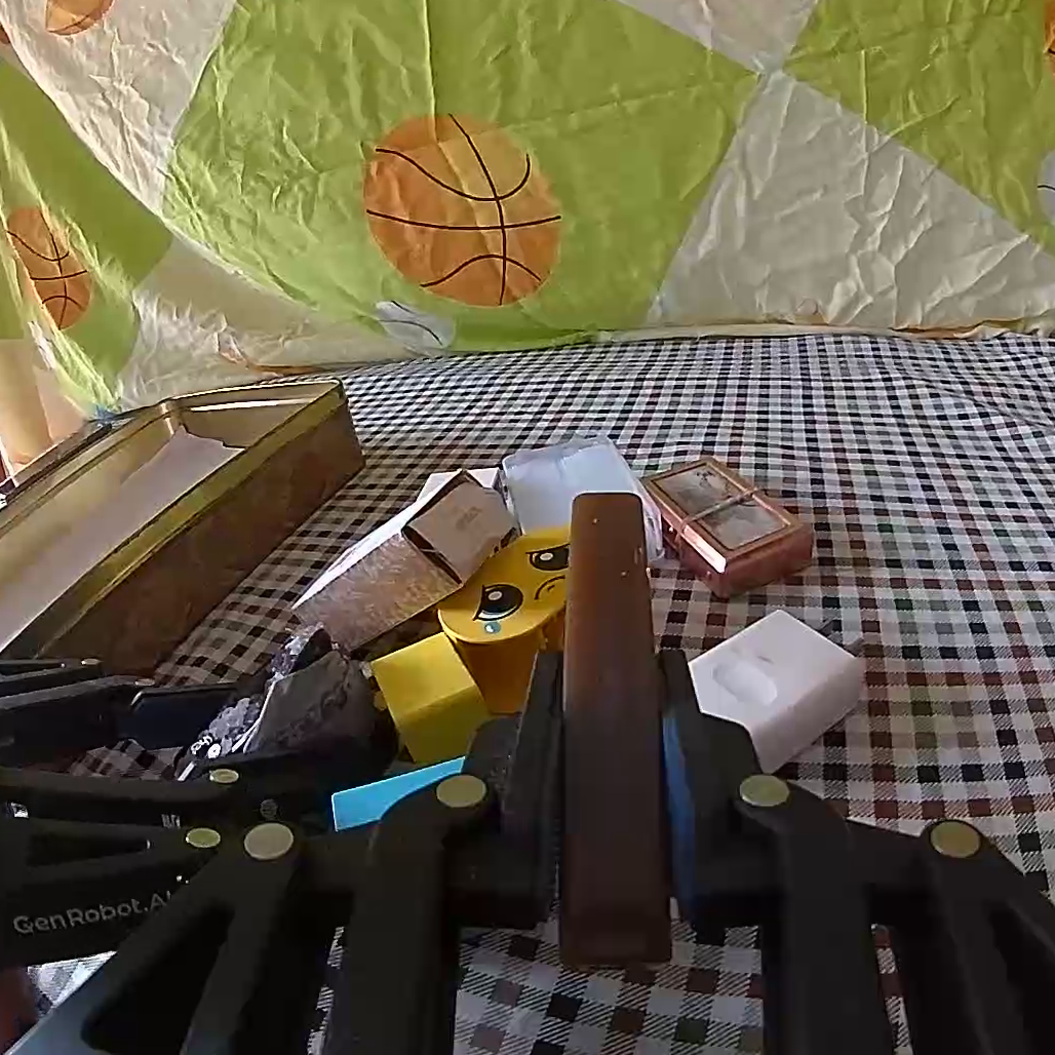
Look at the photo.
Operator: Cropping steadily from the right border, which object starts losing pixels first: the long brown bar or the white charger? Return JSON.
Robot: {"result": "the white charger"}
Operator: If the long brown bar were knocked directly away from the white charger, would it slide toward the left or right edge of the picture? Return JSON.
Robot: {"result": "left"}
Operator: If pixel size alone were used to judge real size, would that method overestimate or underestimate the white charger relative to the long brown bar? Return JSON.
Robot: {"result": "underestimate"}
